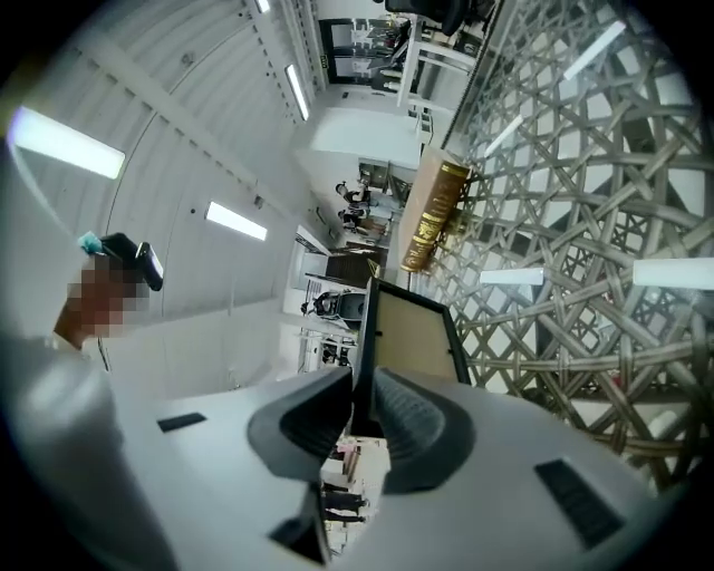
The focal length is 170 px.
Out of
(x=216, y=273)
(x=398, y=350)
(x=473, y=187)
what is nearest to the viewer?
(x=398, y=350)

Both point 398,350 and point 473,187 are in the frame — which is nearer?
point 398,350

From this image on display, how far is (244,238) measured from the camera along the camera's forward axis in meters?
2.547

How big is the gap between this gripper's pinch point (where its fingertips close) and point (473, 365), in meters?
0.133

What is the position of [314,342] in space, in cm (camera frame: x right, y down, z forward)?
(-114.3, 141.1, 372.2)

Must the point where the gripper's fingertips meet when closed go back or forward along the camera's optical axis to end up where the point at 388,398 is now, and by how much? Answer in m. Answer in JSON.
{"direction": "back", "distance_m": 0.022}

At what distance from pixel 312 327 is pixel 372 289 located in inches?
151.46

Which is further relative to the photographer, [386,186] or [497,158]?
[386,186]

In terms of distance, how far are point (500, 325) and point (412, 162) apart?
3.886 m

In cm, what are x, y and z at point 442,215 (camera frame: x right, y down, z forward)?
(12.6, -10.6, 24.0)

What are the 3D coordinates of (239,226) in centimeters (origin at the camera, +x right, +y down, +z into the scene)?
(-162.6, -73.7, 185.6)

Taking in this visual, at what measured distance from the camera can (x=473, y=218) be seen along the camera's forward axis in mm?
194

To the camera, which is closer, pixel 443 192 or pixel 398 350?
pixel 398 350

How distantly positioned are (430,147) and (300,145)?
4262 mm

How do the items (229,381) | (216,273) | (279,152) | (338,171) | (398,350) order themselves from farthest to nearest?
(338,171) → (279,152) → (229,381) → (216,273) → (398,350)

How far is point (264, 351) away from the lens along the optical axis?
367.6cm

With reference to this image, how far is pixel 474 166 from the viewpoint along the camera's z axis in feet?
0.625

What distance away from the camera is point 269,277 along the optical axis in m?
3.589

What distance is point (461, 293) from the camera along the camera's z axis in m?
0.202

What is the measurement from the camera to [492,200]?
155mm

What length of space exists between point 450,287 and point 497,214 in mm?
120

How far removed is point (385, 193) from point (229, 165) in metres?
2.971

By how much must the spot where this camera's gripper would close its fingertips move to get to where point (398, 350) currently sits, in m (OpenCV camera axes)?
(0.036, 0.002, 0.022)

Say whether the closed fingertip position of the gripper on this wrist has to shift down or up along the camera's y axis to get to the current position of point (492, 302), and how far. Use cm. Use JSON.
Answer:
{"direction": "up", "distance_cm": 3.3}

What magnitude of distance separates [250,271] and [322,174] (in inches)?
117.42

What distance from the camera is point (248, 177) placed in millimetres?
2080

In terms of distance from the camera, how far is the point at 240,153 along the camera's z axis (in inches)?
71.99
